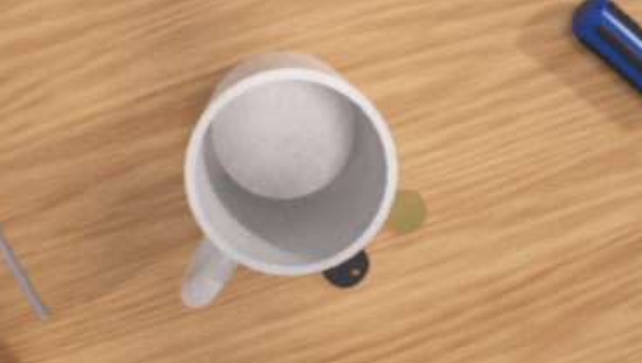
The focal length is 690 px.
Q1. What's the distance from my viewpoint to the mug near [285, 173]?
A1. 11.9 inches

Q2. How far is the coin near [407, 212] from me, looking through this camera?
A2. 12.4 inches

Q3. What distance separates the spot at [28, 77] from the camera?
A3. 11.2 inches

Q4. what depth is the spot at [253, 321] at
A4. 12.7 inches

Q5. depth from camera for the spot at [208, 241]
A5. 11.1 inches

